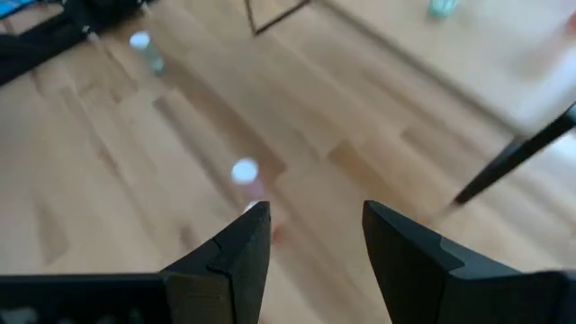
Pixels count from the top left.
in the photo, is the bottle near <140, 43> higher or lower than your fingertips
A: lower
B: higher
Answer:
B: higher
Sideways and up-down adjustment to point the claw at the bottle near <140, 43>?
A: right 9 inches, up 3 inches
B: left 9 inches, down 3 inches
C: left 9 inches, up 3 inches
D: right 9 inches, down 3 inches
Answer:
C: left 9 inches, up 3 inches
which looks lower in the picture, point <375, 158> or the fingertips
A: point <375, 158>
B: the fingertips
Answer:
B: the fingertips
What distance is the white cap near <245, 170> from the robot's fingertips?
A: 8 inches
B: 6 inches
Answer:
A: 8 inches
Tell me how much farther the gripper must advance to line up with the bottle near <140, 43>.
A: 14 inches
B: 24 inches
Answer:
A: 14 inches
